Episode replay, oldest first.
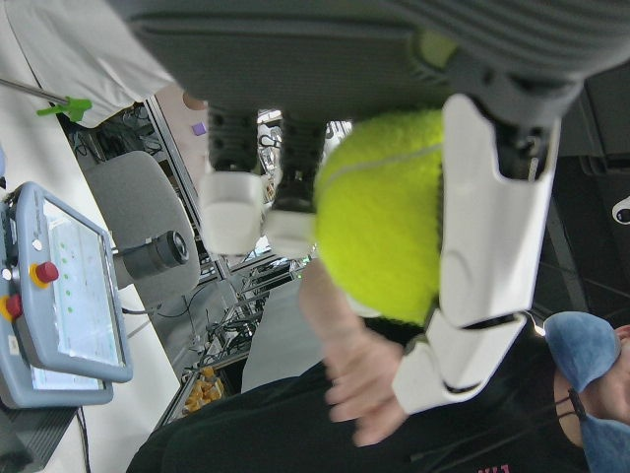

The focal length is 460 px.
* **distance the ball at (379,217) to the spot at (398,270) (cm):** 1.4
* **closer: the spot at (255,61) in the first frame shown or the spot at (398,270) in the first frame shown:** spot at (255,61) in the first frame shown
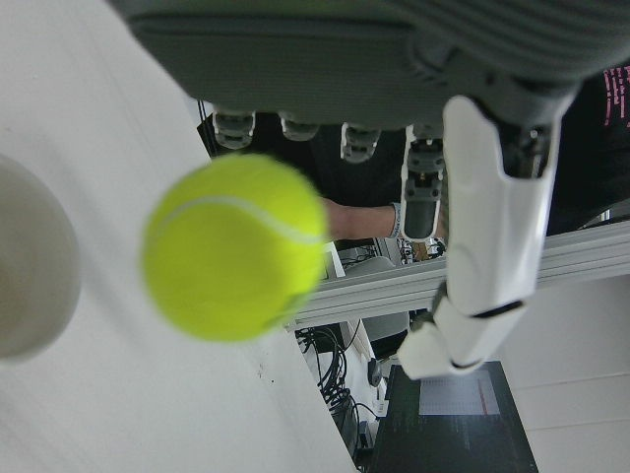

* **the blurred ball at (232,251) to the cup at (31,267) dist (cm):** 17.8
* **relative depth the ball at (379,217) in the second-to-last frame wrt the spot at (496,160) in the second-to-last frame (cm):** 3.2
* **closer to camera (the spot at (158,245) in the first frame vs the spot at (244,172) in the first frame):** spot at (244,172) in the first frame
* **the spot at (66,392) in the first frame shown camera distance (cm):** 59.8
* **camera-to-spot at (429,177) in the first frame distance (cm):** 10.2
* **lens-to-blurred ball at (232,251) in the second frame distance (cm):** 13.1
